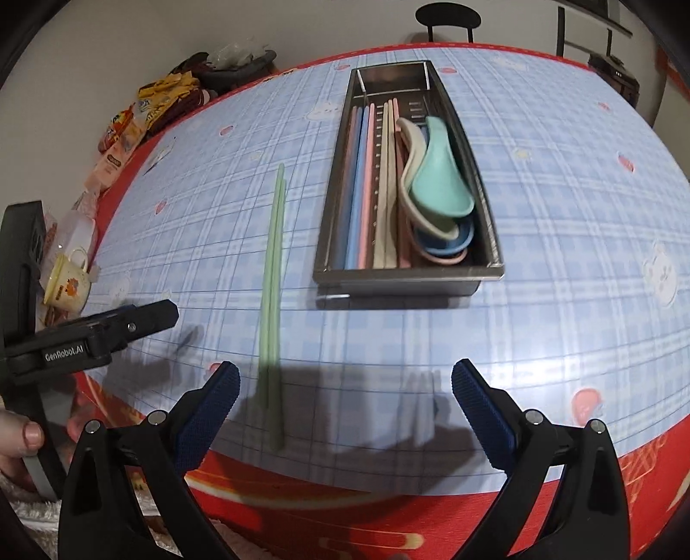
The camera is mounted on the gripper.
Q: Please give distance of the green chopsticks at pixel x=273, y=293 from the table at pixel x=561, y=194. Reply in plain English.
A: ~24.5 centimeters
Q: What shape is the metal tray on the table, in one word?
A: Rectangular
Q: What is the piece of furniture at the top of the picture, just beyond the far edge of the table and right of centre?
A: A black chair
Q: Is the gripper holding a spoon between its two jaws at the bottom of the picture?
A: No, there is nothing between those jaws.
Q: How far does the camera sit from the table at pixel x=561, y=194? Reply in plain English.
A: 15.3 centimeters, roughly.
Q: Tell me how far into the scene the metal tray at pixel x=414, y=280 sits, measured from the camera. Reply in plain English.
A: Somewhere near 12.2 centimeters.
